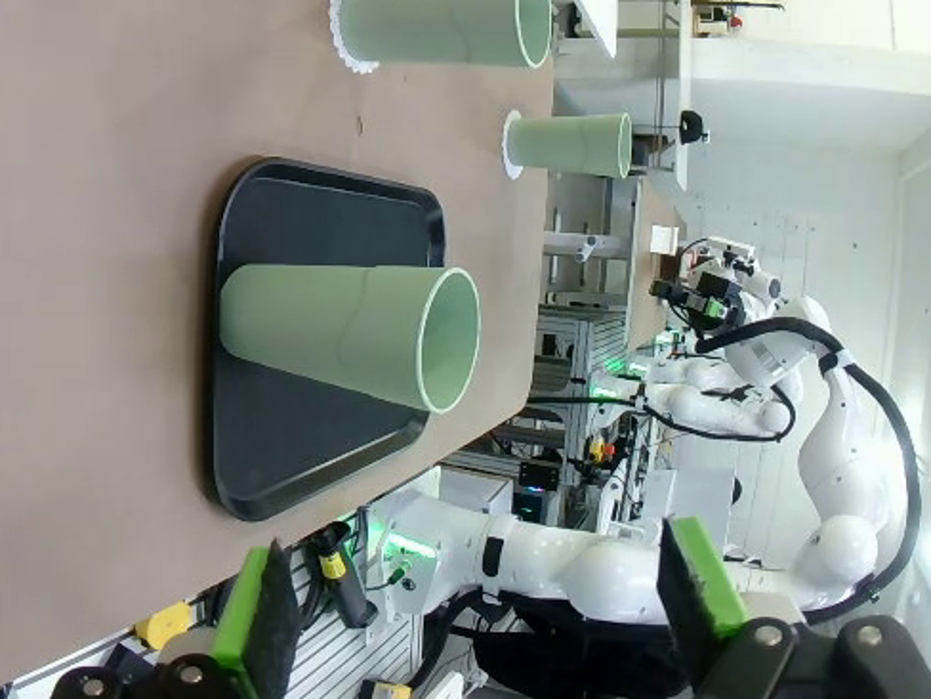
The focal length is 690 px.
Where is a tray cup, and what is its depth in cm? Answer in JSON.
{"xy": [350, 333], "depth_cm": 38.4}
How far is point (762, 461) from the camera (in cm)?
491.4
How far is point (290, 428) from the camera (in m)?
0.528
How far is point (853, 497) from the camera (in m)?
0.864
